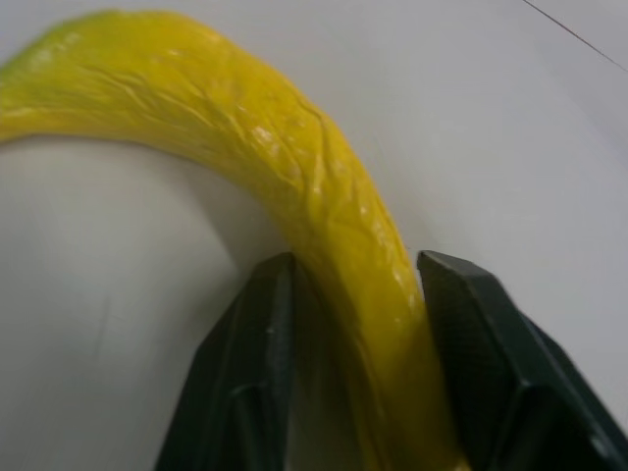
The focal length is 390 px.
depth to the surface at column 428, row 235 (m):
0.093
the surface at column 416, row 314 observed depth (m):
0.073
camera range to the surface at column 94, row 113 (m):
0.080
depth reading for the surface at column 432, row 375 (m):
0.072
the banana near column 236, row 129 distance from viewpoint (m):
0.073
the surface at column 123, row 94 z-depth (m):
0.075
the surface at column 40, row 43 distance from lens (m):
0.074
